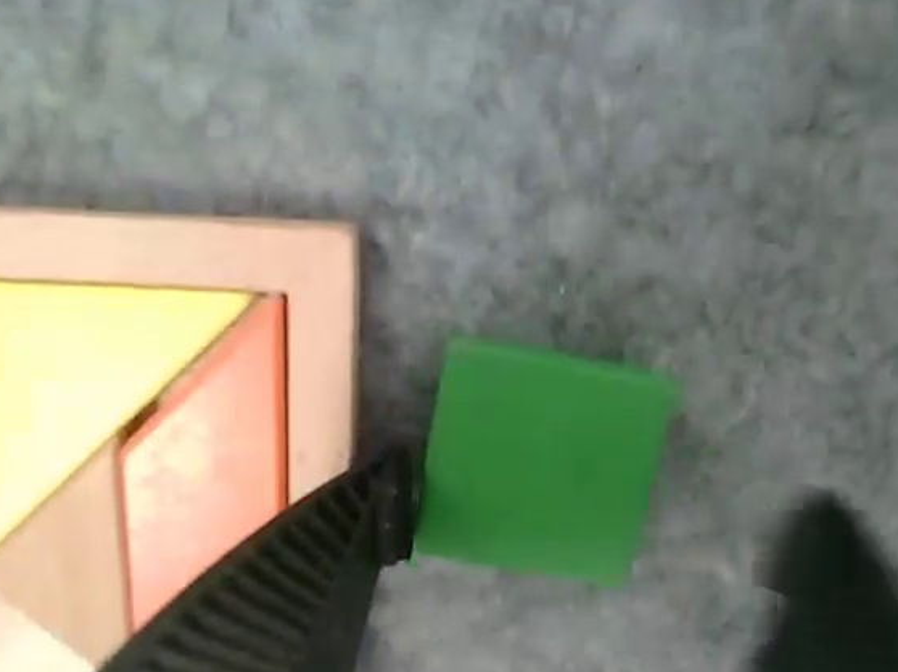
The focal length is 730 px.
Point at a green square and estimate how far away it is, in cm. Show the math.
Location: (544, 462)
Edges: (429, 445), (651, 478)
Apparent size = √((651 - 429)² + (478 - 445)²) = 224 px
Physical size ≈ 3.6 cm
Depth = focal length × physical size / apparent size = 730 × 3.6 / 224 = 11.7 cm
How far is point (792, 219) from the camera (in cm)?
12.2
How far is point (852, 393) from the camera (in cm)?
12.8
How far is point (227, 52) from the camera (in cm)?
11.7
